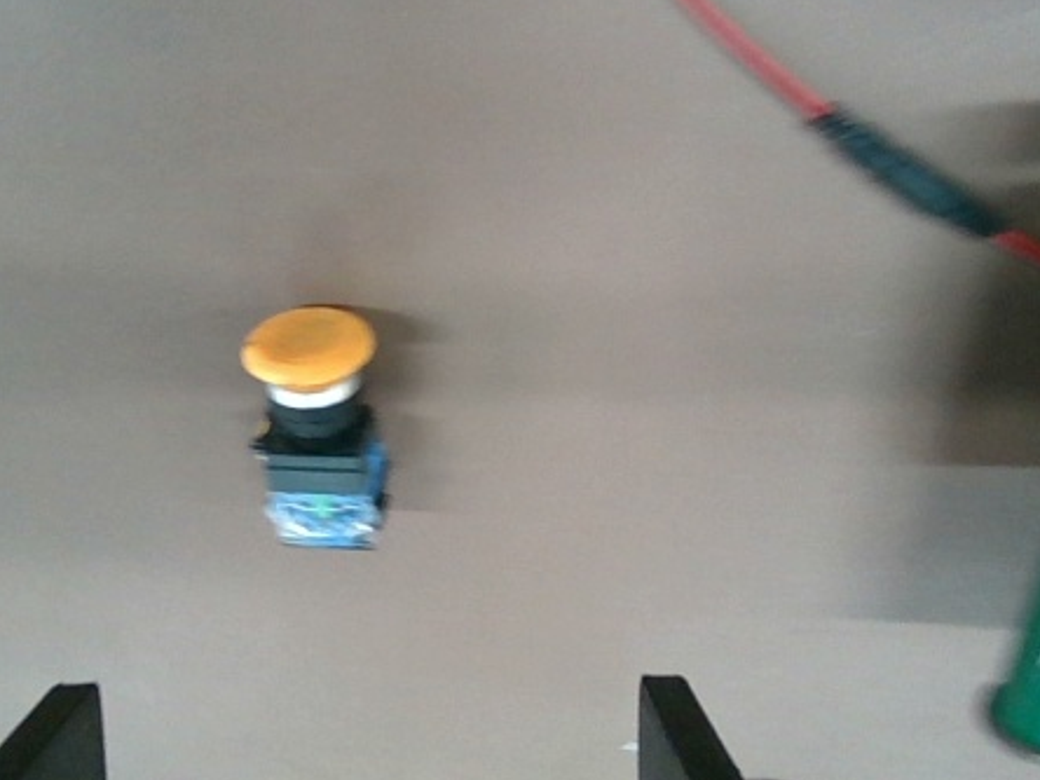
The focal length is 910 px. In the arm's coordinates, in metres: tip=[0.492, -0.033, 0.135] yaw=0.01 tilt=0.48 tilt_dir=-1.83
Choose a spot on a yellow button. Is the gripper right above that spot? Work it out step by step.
Yellow button: at (315, 429)
Spot straight below the gripper: (461, 314)
Offset right in the image ~ -0.042 m
Offset up in the image ~ -0.027 m
Image right, in the arm's axes = (cos(yaw), sin(yaw)) = (cos(0.01), sin(0.01)) = (1.000, 0.010)
Image up, in the arm's axes = (-sin(yaw), cos(yaw)) = (-0.010, 1.000)
Move = offset right * image right + offset up * image up = -0.042 * (1.000, 0.010) + (-0.027) * (-0.010, 1.000) = (-0.042, -0.027) m
Goal = tip + move = (0.492, -0.033) + (-0.042, -0.027) = (0.450, -0.060) m
Length of the move = sqrt((-0.042)**2 + (-0.027)**2) = 0.050 m
Lined up (within 0.02 m)? 0.050 >= 0.02, so no
